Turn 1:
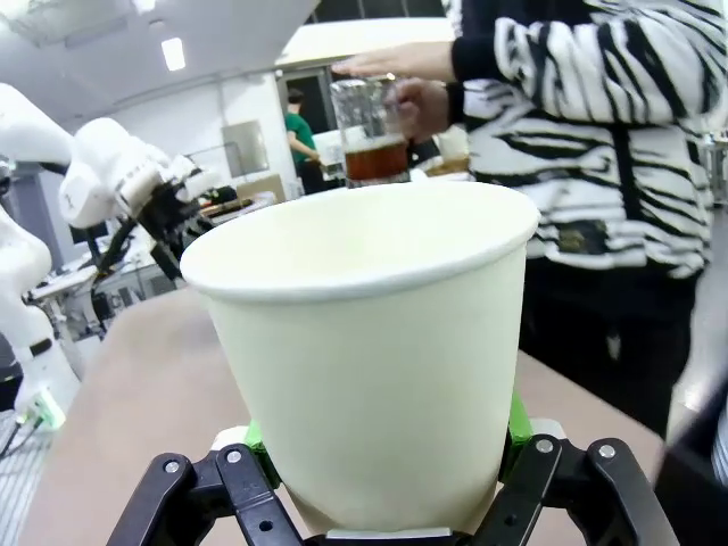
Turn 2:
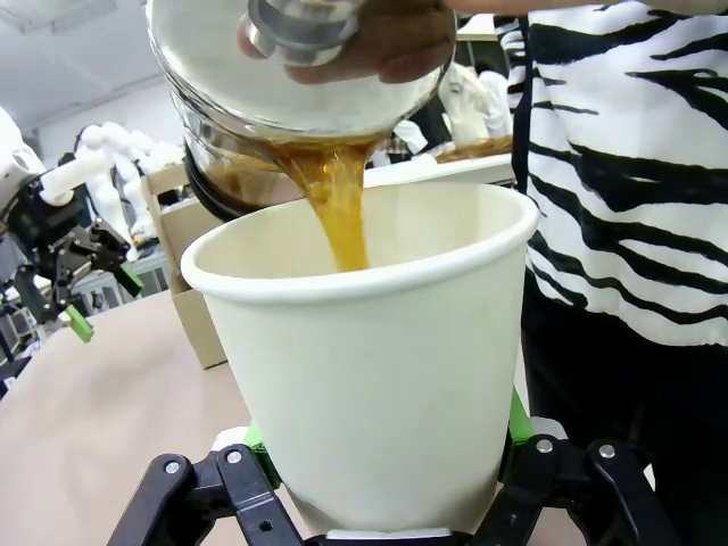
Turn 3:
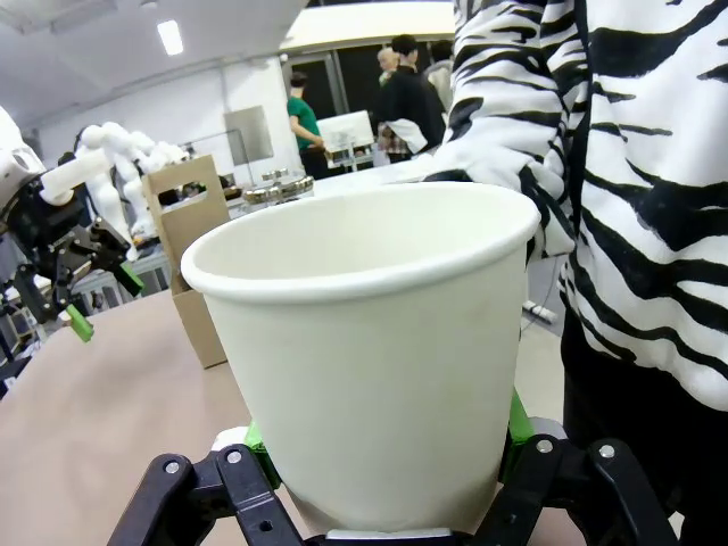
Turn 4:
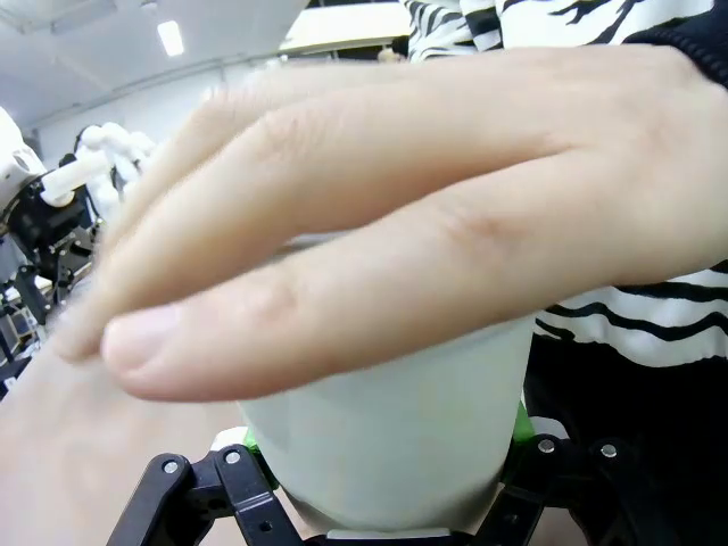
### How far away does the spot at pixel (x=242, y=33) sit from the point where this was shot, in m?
4.218 m

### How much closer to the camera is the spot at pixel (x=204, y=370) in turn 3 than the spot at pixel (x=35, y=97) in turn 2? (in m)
2.946 m

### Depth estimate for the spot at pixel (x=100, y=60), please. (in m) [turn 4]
3.369 m

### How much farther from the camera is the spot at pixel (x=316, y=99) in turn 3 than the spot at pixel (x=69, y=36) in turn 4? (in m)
3.594 m

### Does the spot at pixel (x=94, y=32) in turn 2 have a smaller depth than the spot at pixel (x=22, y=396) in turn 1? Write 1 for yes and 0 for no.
0

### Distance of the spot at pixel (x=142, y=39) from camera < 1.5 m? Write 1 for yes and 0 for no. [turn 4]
0

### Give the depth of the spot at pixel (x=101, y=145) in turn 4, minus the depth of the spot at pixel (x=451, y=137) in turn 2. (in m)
-1.483 m

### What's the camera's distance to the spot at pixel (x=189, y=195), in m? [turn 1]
0.562 m

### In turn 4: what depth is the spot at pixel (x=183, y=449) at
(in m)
0.314 m

